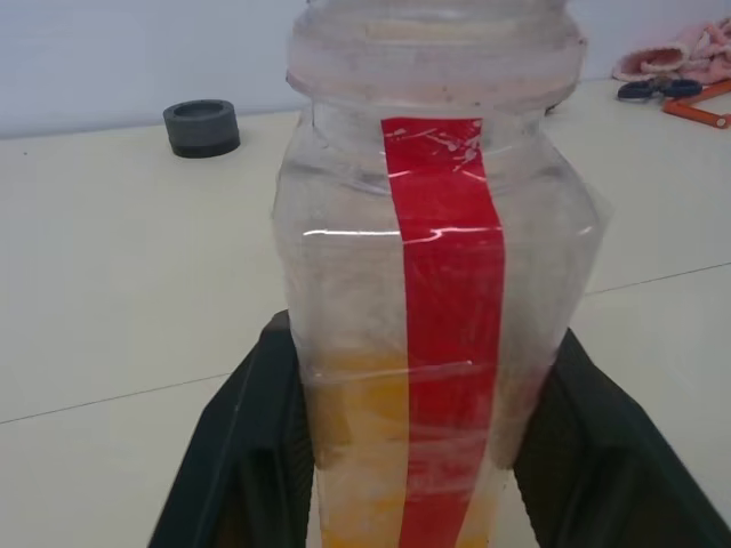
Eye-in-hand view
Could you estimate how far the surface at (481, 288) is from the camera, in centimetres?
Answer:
about 5.8 centimetres
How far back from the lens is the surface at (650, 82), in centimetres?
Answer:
about 54.7 centimetres
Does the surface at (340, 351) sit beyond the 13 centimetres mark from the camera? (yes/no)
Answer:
no
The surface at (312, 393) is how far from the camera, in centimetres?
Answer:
about 6.7 centimetres
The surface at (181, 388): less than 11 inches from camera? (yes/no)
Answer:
yes
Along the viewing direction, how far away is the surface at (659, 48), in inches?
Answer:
about 22.9 inches
